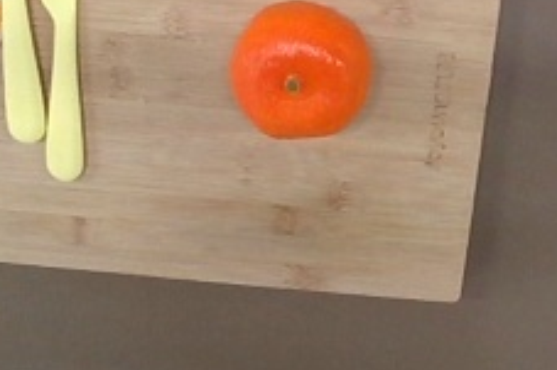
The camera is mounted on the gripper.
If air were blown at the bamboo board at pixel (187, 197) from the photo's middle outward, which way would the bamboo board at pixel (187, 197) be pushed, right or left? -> left
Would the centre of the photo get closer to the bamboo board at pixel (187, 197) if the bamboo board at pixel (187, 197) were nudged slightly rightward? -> yes
